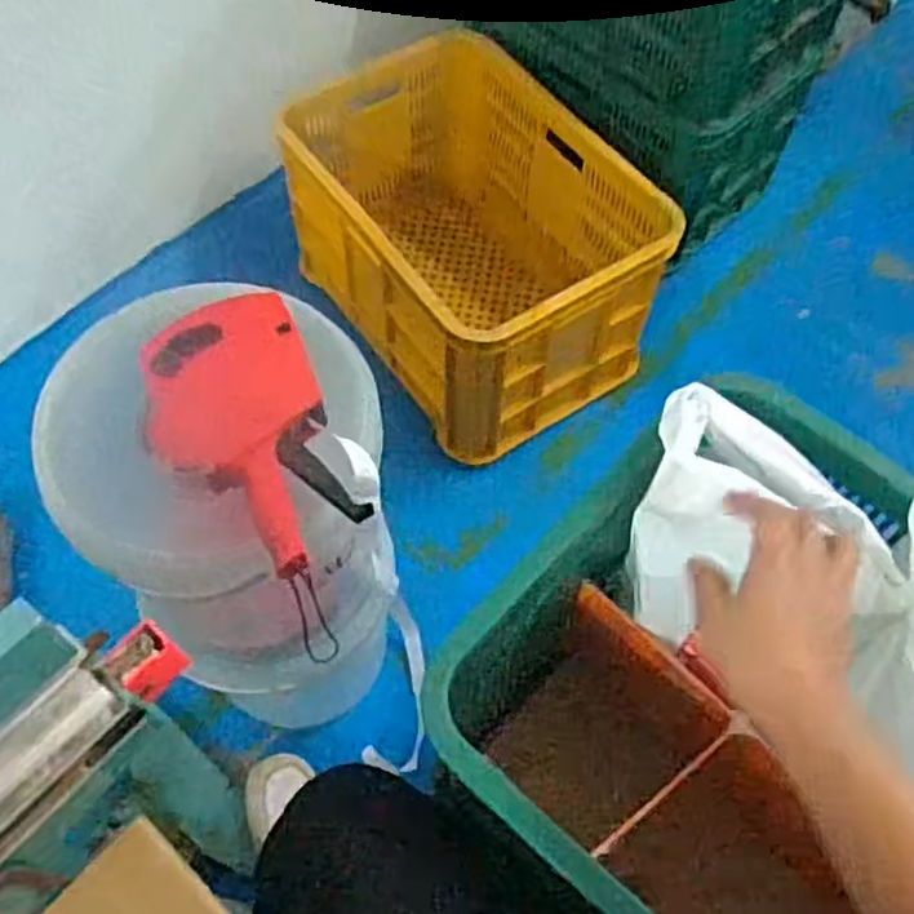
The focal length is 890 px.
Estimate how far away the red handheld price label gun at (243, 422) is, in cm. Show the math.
Edges: (191, 311), (297, 573)
Real size ≈ 20.9 cm
Apparent size = √((297 − 191)² + (573 − 311)²) = 283 px
Depth = focal length × real size ÷ apparent size = 890 × 20.9 ÷ 283 = 65.7 cm
